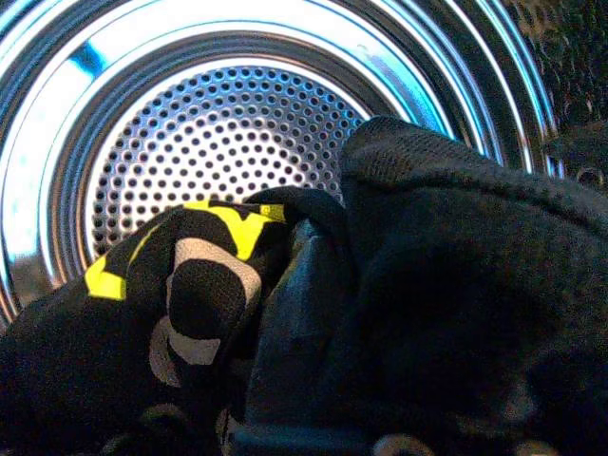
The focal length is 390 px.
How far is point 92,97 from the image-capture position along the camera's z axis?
32.9 cm

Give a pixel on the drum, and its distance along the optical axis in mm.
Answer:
(218, 143), 373 mm

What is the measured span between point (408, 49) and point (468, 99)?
0.250 feet

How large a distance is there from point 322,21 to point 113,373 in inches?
14.04

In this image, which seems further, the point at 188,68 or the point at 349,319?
the point at 188,68

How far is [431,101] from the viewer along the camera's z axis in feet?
1.258

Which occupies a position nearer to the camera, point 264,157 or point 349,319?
point 349,319

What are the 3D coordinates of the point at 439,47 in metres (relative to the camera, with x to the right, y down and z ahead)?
(0.129, -0.168, 0.365)

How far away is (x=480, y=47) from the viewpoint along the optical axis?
1.154 feet

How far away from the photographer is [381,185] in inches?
2.48

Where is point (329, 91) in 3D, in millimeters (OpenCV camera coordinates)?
(26, -134, 386)

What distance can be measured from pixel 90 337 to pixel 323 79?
0.352 m

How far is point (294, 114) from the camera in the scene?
1.264 feet

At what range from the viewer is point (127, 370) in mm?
81

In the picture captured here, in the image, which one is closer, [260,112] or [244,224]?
[244,224]

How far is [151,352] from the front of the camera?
81 mm

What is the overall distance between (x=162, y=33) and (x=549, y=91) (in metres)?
0.346

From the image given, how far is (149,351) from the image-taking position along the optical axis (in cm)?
8.1
